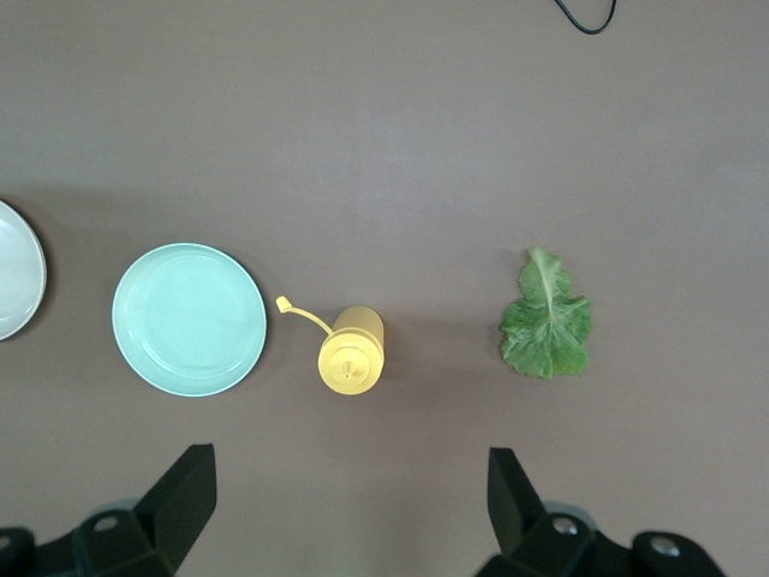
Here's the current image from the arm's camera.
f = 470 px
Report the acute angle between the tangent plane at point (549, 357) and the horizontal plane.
6 degrees
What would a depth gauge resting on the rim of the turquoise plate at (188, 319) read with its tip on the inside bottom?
15 millimeters
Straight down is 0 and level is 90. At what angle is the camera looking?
7 degrees
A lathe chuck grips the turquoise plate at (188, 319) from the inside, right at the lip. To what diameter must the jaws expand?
183 millimeters
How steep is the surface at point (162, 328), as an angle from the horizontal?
3 degrees
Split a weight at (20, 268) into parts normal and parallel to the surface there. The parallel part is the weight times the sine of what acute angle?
7 degrees
